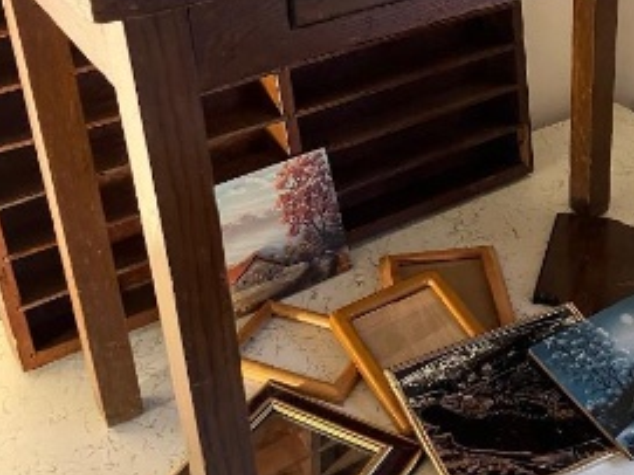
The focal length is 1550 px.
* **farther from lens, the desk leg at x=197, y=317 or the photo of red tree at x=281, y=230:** photo of red tree
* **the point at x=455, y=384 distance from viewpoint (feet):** 6.1
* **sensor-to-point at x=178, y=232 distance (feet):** 4.7
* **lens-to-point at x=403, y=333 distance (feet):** 6.5
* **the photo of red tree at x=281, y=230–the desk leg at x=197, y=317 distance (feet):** 1.9
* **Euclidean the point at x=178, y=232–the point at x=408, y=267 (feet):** 2.4
